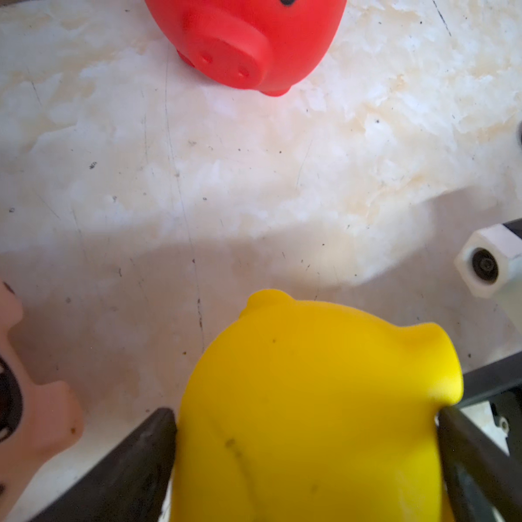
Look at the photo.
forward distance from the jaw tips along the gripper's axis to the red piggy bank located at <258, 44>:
89 mm
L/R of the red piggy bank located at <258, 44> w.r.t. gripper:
Left
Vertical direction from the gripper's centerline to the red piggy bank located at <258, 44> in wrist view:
Up
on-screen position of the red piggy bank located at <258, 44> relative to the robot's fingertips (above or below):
Above
